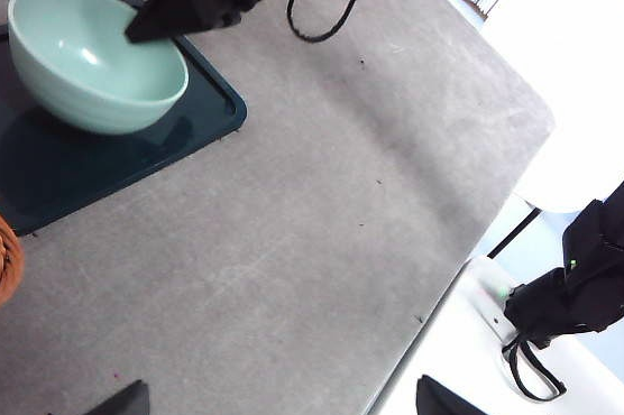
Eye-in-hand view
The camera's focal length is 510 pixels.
Q: Before grasping, the arm should get the bowl at pixel (104, 67) into the image centre. Should the camera yaw right or left?
A: left
Q: Of the two upright gridlines in a rule-of-thirds overlay, which one, left or right, is more distant from the bowl at pixel (104, 67)?
A: right
